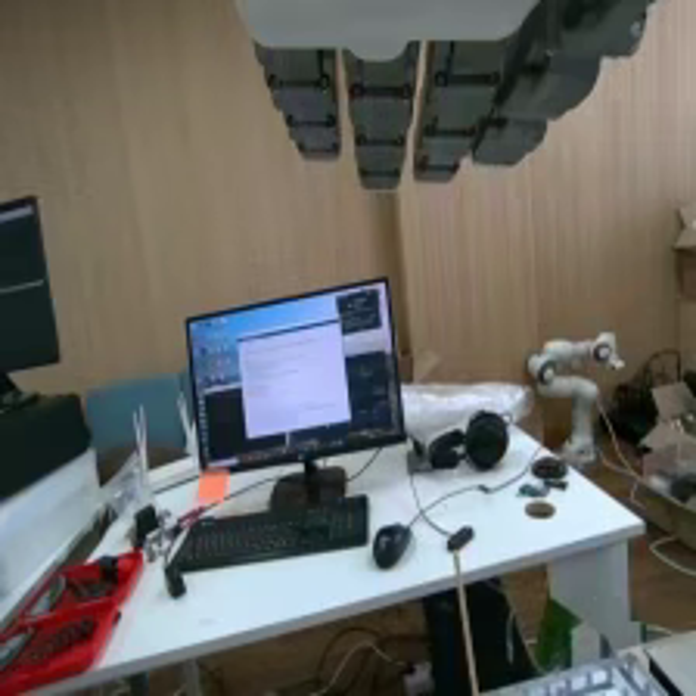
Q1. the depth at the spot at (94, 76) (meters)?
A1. 2.52 m

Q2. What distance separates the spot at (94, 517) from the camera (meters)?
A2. 1.22 m

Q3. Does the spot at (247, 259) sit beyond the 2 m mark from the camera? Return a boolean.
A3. True

